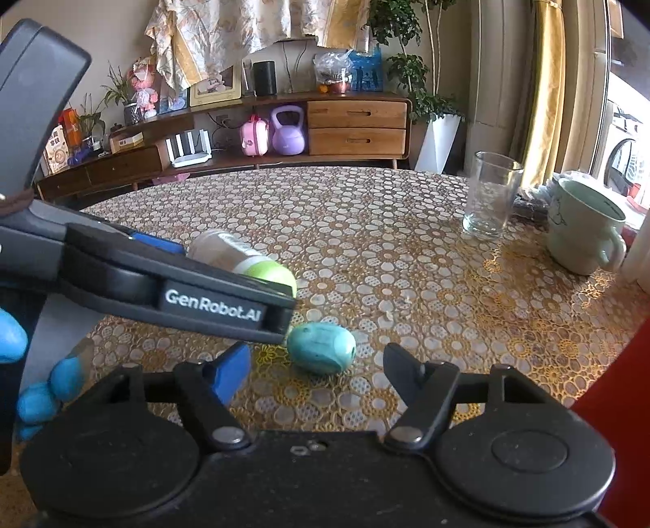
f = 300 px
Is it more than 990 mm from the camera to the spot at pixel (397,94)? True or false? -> True
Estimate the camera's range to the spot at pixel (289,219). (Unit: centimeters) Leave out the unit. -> 31.1
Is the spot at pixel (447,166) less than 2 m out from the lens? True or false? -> True
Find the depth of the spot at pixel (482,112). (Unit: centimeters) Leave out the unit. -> 126.0
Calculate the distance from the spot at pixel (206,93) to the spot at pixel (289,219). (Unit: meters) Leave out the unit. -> 1.669
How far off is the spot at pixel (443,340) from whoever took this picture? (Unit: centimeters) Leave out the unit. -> 18.4
